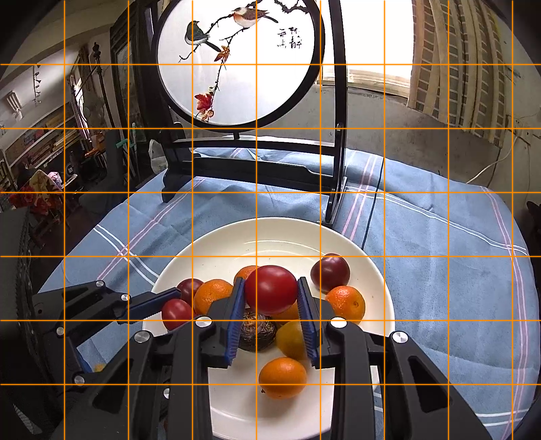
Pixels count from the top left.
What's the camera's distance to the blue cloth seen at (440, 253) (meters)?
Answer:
About 0.232 m.
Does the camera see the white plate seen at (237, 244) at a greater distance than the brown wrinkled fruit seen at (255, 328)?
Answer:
Yep.
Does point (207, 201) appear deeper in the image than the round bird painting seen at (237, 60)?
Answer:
Yep.
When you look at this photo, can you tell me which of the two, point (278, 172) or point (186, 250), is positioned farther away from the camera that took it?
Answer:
Point (278, 172).
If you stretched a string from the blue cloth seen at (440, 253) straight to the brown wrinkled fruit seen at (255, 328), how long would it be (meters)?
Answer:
About 0.276 m.
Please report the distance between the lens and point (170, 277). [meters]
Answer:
About 0.224 m.
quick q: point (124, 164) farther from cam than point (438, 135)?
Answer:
Yep.
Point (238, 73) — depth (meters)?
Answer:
About 0.238 m.
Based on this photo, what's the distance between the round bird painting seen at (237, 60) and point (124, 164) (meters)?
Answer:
About 1.958 m.
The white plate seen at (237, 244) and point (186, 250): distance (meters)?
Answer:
About 0.067 m.
